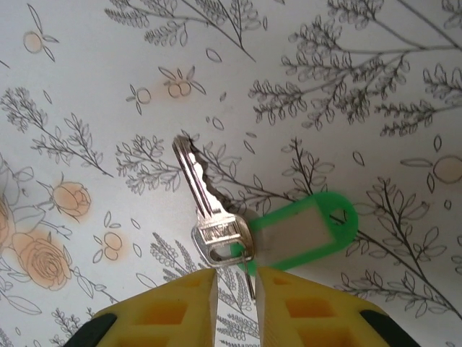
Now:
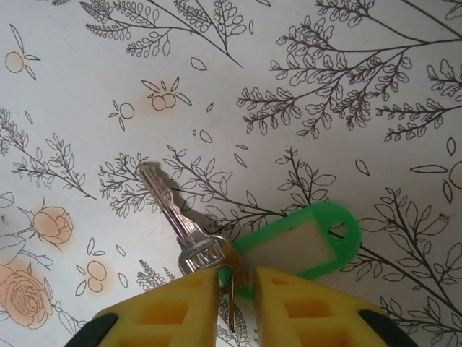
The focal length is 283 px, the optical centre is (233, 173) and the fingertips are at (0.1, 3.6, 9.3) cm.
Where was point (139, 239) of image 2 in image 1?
[153, 214]
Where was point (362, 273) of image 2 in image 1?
[351, 250]
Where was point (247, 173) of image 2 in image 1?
[254, 159]
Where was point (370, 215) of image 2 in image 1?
[362, 200]
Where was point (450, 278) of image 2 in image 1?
[425, 256]
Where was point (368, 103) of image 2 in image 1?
[368, 100]
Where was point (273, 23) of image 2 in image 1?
[286, 20]
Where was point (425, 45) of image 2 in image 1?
[423, 51]
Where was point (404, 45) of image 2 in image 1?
[404, 49]
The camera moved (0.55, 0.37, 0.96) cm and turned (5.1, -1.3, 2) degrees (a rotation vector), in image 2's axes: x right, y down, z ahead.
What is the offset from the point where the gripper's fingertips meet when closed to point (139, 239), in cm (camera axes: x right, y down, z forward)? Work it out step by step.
Same point in image 1: (153, 214)
Lens distortion: small
Without the rotation = (153, 214) rotated by (-5.1, 1.3, -2) degrees = (160, 242)
Disparity in x = 160 - 139 = 21 px
Pixels from centre = 160 - 233 = -73 px
Depth = (focal length * move right - pixels from centre * move ahead) / disparity = (283 * 0.55 - (-73) * 0.96) / 21 = (155.65 - (-70.08)) / 21 = 225.73 / 21 = 10.7 cm
Right of the camera = (x - centre x) * depth / focal length = (139 - 233) * 10.7 / 283 = -3.6 cm
Down from the camera = (y - centre y) * depth / focal length = (239 - 173) * 10.7 / 283 = 2.5 cm
Offset = (right, down, depth) - fingertips = (-3.6, 2.5, 10.7) - (0.1, 3.6, 9.3) = (-3.7, -1.1, 1.4) cm
Between the fingers? no
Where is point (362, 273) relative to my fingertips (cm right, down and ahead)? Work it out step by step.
Same point in image 1: (351, 250)
Lens distortion: small
Without the rotation = (351, 250) rotated by (-5.1, 1.3, -2) degrees = (365, 274)
Disparity in x = 365 - 362 = 3 px, too small to triangulate
Estimated depth: about 8.8 cm
Right of the camera = (x - centre x) * depth / focal length = (362 - 233) * 8.8 / 283 = 4.0 cm
Down from the camera = (y - centre y) * depth / focal length = (273 - 173) * 8.8 / 283 = 3.1 cm
Offset = (right, down, depth) - fingertips = (4.0, 3.1, 8.8) - (0.1, 3.6, 9.3) = (3.9, -0.5, -0.5) cm
Between the fingers? maybe
